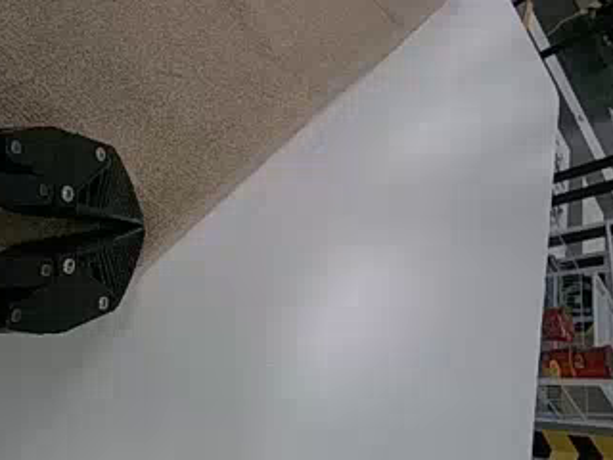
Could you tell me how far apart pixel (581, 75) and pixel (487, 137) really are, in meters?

Roughly 6.822 meters in a straight line.

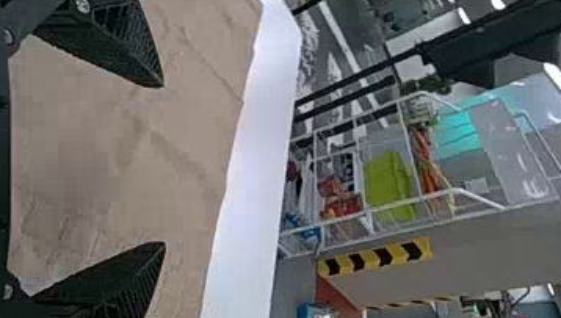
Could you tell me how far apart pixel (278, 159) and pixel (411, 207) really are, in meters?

Roughly 1.131 meters in a straight line.

